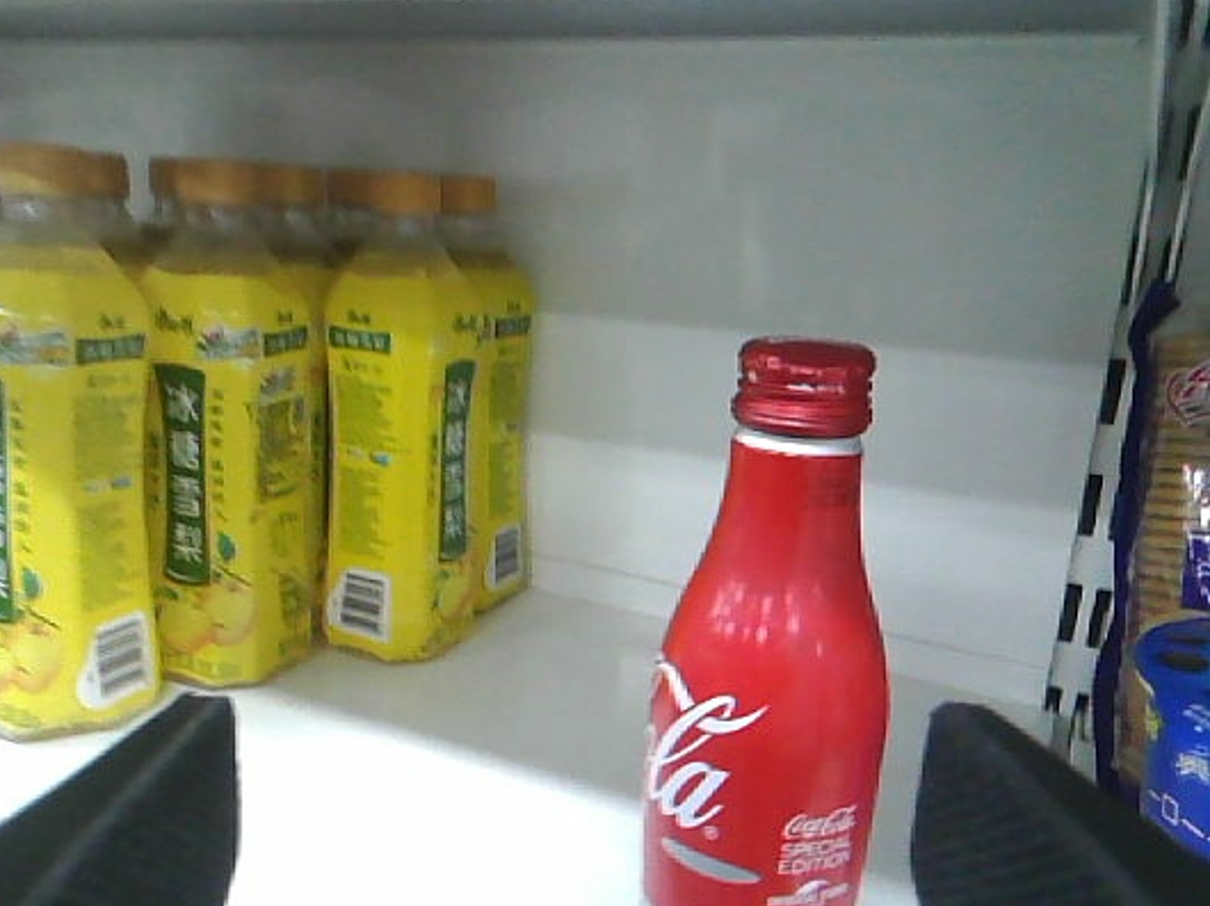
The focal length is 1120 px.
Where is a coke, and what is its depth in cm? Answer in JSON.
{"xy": [761, 742], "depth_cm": 22.9}
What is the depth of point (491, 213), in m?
0.559
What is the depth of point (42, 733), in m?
0.425
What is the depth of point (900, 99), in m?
0.476
